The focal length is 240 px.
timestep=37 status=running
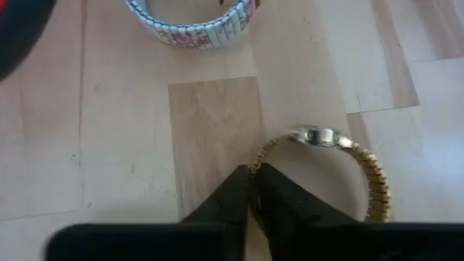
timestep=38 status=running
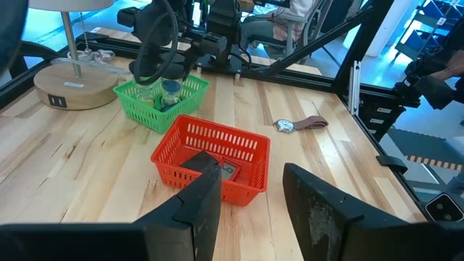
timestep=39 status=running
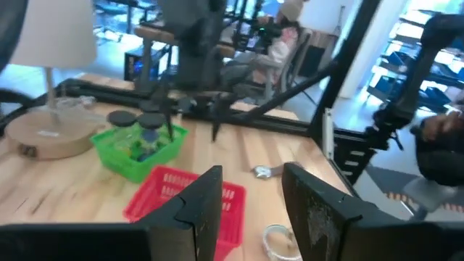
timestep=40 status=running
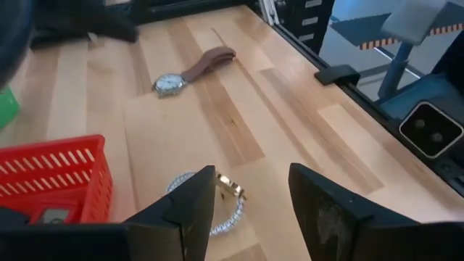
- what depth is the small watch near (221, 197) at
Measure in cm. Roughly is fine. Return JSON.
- {"answer_cm": 21}
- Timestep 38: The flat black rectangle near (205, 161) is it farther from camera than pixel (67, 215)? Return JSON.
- {"answer": true}
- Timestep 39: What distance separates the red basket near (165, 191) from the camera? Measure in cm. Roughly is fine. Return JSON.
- {"answer_cm": 39}
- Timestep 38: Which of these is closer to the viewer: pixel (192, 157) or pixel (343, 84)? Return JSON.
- {"answer": "pixel (192, 157)"}
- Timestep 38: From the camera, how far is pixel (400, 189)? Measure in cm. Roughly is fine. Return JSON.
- {"answer_cm": 43}
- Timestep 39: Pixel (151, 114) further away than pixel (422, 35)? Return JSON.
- {"answer": false}
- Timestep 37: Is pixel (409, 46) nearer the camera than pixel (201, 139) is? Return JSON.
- {"answer": false}
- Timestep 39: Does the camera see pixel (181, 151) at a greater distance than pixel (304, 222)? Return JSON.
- {"answer": true}
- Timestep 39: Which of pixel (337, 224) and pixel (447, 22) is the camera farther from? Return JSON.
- {"answer": "pixel (447, 22)"}
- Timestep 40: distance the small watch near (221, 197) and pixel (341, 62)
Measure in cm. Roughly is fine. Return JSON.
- {"answer_cm": 189}
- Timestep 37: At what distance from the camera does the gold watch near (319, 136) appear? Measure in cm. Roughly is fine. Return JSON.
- {"answer_cm": 10}
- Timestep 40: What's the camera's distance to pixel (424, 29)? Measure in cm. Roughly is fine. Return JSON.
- {"answer_cm": 53}
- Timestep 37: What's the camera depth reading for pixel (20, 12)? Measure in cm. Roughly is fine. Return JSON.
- {"answer_cm": 12}
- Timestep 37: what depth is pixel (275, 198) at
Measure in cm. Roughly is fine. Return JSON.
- {"answer_cm": 8}
